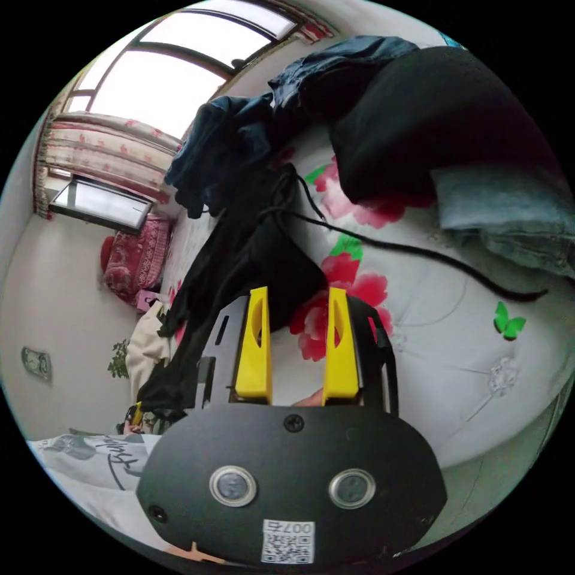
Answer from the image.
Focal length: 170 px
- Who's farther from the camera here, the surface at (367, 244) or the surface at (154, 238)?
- The surface at (154, 238).
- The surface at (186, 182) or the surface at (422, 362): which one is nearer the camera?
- The surface at (422, 362).
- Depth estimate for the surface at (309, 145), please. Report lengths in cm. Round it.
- 27 centimeters.
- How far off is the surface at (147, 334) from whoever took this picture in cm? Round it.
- 68 centimeters.
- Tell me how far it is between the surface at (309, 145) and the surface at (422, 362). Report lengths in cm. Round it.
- 41 centimeters.
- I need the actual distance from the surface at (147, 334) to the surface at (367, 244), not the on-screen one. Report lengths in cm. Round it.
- 100 centimeters.
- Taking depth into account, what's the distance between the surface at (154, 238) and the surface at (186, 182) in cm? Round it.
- 151 centimeters.
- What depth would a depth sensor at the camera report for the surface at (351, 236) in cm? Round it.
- 18 centimeters.
